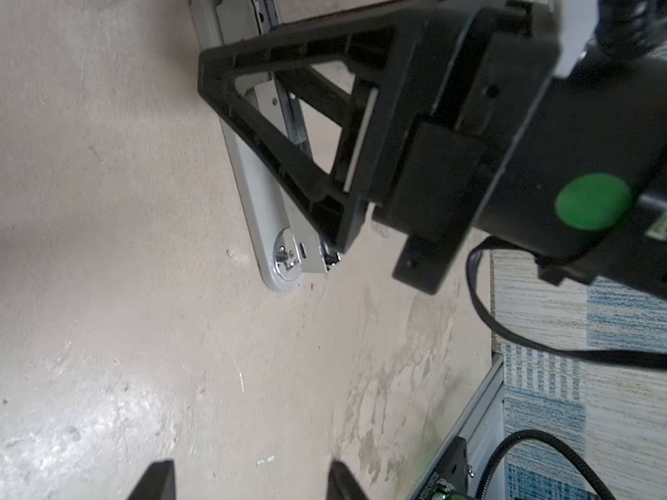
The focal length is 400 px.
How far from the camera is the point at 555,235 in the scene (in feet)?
0.430

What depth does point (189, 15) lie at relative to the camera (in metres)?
0.177

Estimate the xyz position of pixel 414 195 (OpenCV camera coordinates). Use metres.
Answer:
(0.019, -0.013, 0.111)

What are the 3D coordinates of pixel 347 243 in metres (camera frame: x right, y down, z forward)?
(0.003, -0.002, 0.132)

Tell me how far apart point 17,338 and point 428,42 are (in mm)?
149

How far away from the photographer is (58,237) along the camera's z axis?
129mm

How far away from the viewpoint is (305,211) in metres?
0.138

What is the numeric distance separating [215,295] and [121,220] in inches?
2.36

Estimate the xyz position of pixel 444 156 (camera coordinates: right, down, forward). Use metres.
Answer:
(0.025, -0.021, 0.104)

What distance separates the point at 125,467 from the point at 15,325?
7.5 centimetres

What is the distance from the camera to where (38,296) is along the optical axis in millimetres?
124

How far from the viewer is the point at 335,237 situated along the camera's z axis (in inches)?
5.30

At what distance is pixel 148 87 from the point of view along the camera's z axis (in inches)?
6.27

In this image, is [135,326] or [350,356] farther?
[350,356]

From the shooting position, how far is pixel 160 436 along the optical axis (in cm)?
16.7

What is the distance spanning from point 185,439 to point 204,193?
0.111 m

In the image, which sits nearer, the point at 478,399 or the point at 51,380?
the point at 51,380

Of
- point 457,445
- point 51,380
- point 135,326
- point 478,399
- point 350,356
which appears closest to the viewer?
point 51,380

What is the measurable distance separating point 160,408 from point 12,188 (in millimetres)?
104

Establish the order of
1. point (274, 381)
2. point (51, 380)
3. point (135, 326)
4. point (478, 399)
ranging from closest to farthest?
point (51, 380)
point (135, 326)
point (274, 381)
point (478, 399)

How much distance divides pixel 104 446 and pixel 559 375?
2.183ft

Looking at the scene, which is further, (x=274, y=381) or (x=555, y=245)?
(x=274, y=381)

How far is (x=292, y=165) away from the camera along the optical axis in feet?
0.453
